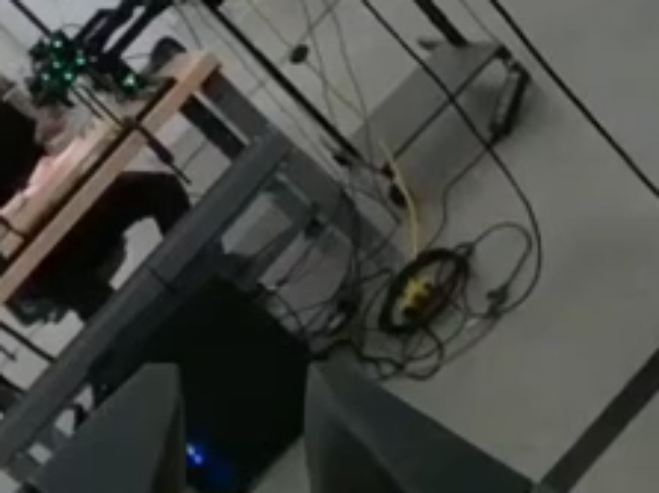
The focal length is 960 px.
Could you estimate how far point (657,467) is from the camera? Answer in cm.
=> 179.2 cm
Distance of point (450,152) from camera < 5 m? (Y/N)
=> Y
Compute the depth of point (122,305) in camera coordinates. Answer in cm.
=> 250.3 cm
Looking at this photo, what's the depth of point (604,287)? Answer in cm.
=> 220.5 cm
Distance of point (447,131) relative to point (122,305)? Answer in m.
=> 1.196 m
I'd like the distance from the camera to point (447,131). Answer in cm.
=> 309.0 cm
